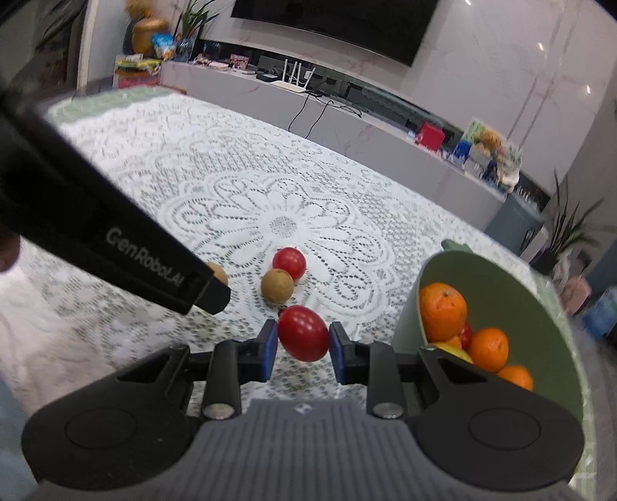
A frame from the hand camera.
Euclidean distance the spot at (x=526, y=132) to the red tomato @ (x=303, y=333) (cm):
191.1
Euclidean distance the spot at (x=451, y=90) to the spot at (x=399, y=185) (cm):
133.8
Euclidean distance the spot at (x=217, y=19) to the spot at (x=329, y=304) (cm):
226.0
